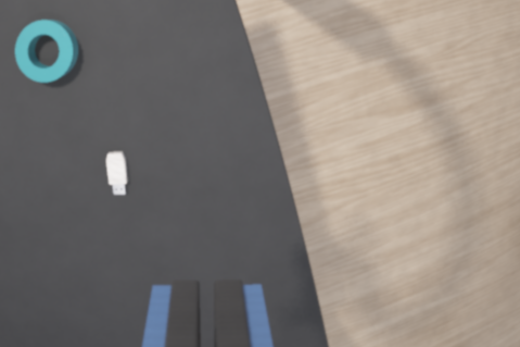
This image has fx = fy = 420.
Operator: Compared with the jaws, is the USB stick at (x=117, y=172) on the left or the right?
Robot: Going by the photo, left.
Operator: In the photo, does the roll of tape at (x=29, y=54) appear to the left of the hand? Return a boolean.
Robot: True
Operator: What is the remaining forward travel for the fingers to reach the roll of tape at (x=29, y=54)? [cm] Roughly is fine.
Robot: Roughly 28 centimetres.
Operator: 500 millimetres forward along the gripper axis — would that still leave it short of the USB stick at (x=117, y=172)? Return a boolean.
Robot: False
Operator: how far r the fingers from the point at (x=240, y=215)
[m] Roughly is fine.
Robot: Approximately 0.32 metres.
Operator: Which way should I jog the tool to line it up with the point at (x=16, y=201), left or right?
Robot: Confirmed: left.
